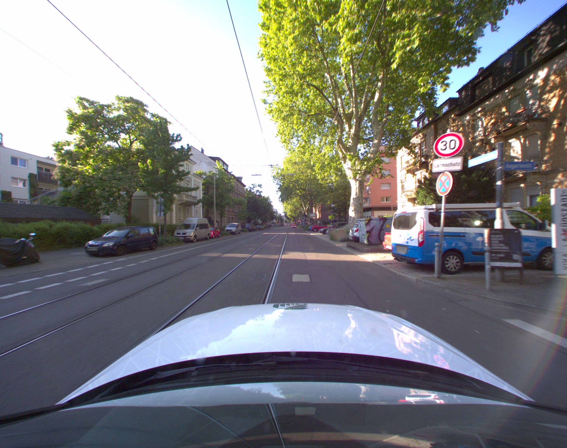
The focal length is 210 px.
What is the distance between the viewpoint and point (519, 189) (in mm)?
16200

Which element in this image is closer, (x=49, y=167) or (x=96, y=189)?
(x=96, y=189)

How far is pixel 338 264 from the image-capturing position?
323 inches

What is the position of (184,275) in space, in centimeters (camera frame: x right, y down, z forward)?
(-315, 158, 645)

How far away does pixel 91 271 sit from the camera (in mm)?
7479

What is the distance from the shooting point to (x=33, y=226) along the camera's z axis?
11882mm

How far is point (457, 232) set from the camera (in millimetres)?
6304

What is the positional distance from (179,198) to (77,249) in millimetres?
17020

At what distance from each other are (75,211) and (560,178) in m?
34.0

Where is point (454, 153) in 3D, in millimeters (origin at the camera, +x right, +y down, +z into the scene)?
(4205, -1719, 5341)

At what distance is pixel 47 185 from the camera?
114 feet

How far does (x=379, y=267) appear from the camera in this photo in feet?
25.3

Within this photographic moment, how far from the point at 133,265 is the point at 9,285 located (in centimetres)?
303

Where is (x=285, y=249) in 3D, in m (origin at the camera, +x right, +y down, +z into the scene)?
(-0.12, 1.62, 12.80)

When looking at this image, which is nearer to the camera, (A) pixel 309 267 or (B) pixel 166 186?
(A) pixel 309 267

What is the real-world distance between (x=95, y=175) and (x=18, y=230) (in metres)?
6.71

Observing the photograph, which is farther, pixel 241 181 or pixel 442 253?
pixel 241 181

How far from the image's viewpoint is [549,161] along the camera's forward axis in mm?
14173

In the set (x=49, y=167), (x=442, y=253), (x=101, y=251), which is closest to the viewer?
(x=442, y=253)

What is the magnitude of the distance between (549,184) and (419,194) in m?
7.99

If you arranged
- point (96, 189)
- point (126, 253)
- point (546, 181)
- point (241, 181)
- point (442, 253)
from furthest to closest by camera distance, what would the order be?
point (241, 181)
point (96, 189)
point (546, 181)
point (126, 253)
point (442, 253)

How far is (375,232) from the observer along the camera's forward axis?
12.2 m

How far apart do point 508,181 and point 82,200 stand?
3477cm
